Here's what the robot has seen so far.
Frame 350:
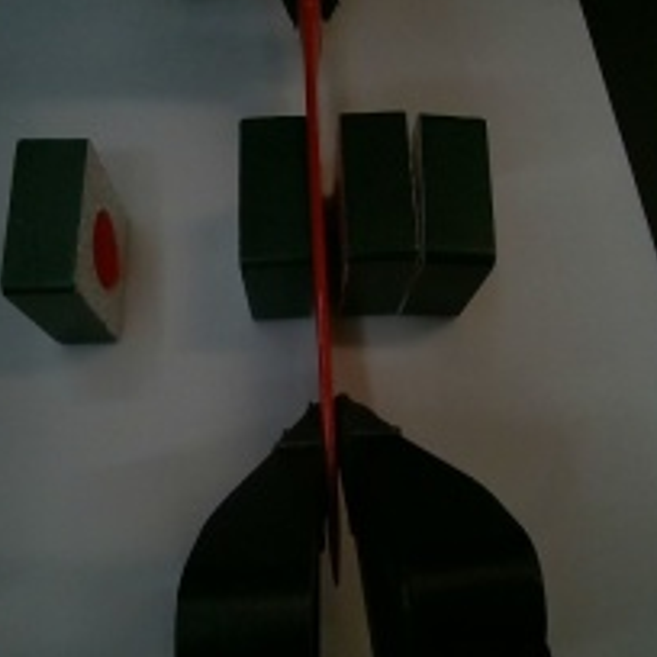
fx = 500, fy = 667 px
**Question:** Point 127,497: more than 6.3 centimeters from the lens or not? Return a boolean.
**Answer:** true

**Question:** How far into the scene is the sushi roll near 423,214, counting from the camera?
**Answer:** The sushi roll near 423,214 is at a depth of 11.8 centimeters.

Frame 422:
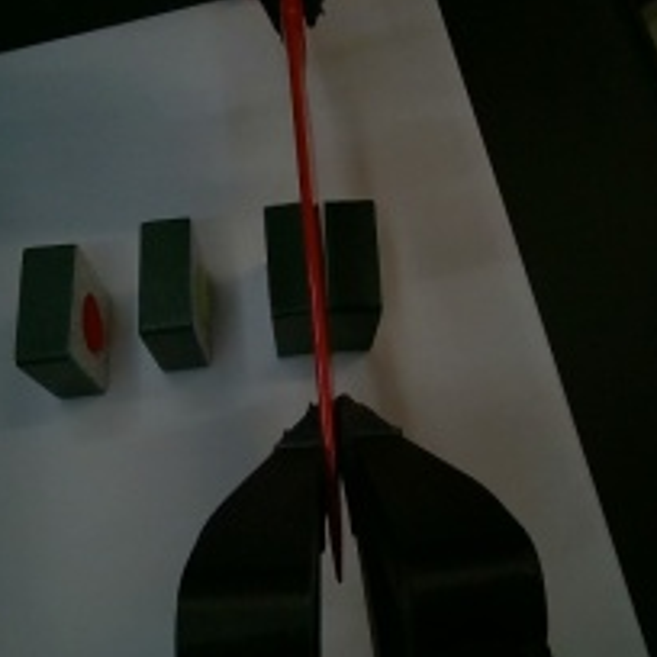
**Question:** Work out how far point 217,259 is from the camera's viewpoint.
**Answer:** Relative to the camera, point 217,259 sits at a depth of 19.4 centimeters.

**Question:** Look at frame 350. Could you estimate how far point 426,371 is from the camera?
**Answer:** Point 426,371 appears at a camera distance of 13.9 centimeters.

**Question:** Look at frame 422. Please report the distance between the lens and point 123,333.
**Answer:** The range from the camera to point 123,333 is 18.5 centimeters.

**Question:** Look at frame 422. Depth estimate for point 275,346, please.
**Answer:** The range from the camera to point 275,346 is 17.4 centimeters.

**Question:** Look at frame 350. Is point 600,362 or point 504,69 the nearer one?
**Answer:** In the comparison between point 600,362 and point 504,69, the closer to the camera is point 600,362.

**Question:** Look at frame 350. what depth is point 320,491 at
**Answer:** In camera coordinates, point 320,491 has a depth of 9.9 centimeters.

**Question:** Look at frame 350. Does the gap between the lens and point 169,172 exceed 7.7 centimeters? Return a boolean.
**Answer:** true

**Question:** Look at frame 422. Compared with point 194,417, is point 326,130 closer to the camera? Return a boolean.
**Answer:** false

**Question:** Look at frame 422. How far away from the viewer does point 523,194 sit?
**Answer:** Point 523,194 has a depth from the camera of 20.3 centimeters.

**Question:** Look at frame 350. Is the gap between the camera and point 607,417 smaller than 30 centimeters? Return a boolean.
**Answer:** true

